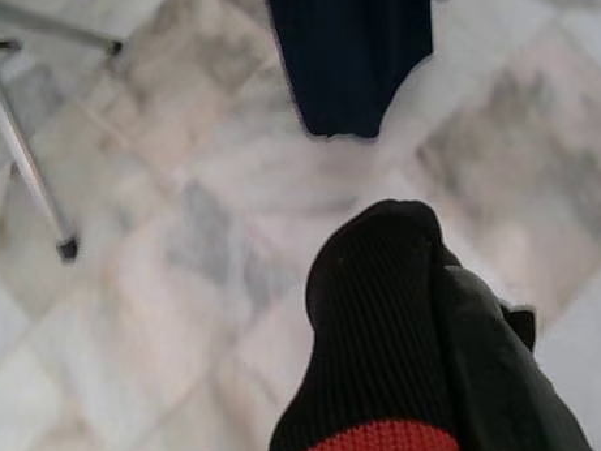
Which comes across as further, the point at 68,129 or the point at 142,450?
the point at 68,129

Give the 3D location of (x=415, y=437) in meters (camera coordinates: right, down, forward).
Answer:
(0.015, 0.027, 0.066)

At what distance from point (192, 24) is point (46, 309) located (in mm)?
599

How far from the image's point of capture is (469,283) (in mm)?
83

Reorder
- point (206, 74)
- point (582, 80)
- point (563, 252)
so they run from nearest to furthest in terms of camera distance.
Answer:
point (563, 252) < point (582, 80) < point (206, 74)

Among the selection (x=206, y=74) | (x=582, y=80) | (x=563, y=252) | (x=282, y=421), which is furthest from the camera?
(x=206, y=74)

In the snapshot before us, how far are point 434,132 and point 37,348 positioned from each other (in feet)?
2.285

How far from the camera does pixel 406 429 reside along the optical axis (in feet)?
0.217

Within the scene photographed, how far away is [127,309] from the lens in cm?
80.2

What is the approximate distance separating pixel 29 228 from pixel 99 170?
15.4 centimetres

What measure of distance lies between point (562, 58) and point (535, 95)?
0.090m

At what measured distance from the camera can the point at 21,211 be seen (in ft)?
3.081

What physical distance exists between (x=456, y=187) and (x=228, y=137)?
1.269 ft

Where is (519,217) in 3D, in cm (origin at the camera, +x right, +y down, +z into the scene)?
(30.8, -1.2, 72.3)

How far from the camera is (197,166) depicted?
0.891 metres

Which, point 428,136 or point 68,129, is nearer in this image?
point 428,136

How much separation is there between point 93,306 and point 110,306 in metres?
0.029

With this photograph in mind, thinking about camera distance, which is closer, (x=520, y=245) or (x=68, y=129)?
(x=520, y=245)

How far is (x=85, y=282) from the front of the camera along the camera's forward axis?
84.3 cm

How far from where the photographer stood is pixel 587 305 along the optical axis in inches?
25.48

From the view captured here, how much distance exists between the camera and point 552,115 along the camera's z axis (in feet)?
2.594

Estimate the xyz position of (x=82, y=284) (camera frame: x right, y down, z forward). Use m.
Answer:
(-0.342, 0.094, 0.842)

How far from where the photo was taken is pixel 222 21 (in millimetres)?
1041
